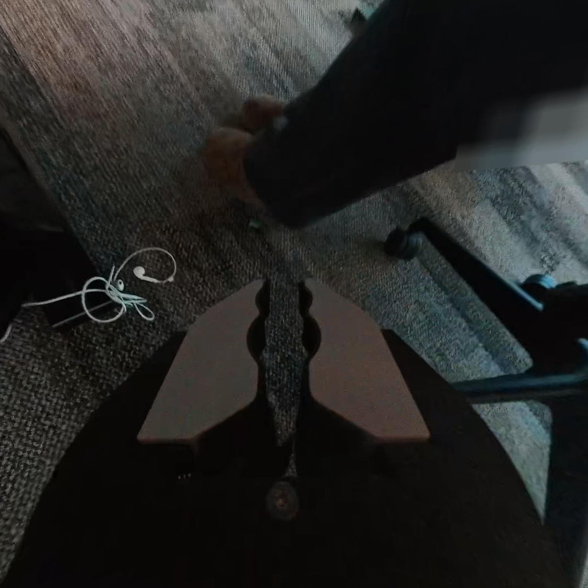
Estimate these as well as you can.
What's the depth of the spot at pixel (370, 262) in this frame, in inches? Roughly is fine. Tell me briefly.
Looking through the camera, the spot at pixel (370, 262) is about 24 inches away.
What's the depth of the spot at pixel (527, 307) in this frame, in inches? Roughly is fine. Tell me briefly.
Looking through the camera, the spot at pixel (527, 307) is about 17 inches away.
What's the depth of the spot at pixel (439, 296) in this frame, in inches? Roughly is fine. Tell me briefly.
Looking through the camera, the spot at pixel (439, 296) is about 25 inches away.
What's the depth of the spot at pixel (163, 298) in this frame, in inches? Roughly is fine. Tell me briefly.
Looking through the camera, the spot at pixel (163, 298) is about 17 inches away.
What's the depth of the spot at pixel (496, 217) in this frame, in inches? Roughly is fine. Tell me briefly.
Looking through the camera, the spot at pixel (496, 217) is about 32 inches away.
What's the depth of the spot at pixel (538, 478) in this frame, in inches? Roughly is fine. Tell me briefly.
Looking through the camera, the spot at pixel (538, 478) is about 22 inches away.
